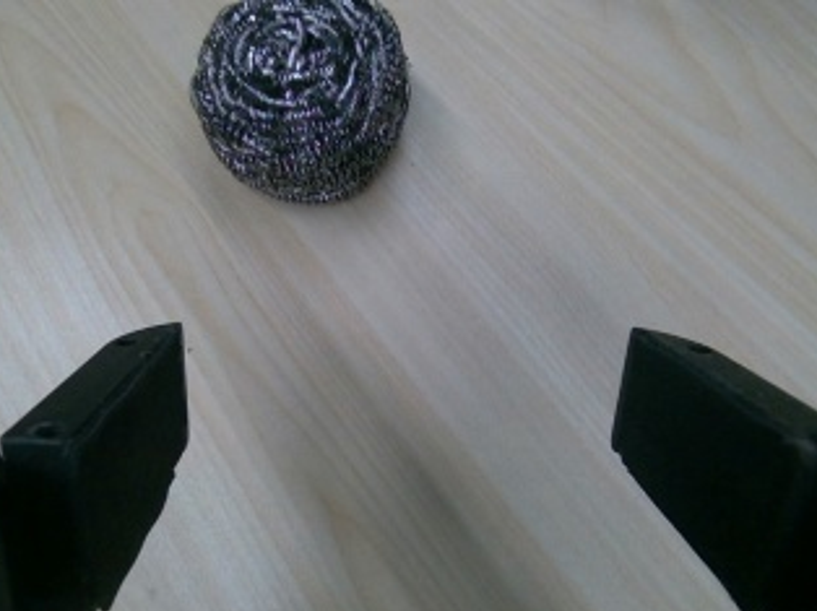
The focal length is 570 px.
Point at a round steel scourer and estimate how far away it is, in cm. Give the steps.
Position in the image: (303, 92)
Edge pixels: (193, 101), (407, 101)
Apparent size = 407 − 193 = 214 px
Actual size ≈ 5.8 cm
Distance from the camera = focal length × actual size / apparent size = 570 × 5.8 / 214 = 15.4 cm
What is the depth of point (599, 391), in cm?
16.1
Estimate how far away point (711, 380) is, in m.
0.076
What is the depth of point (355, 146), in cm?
15.1
